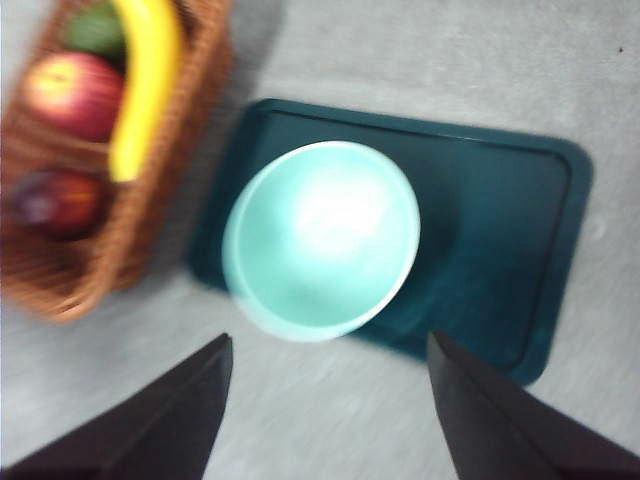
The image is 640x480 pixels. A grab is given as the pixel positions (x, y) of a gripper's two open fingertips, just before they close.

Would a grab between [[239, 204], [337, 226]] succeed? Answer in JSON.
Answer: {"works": true}

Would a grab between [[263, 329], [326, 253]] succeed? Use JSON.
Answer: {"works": true}

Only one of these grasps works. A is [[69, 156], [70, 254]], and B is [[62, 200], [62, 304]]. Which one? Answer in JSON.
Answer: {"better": "A", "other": "finger_hits_object"}

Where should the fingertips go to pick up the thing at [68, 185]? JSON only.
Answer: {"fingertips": [[43, 252], [88, 159]]}

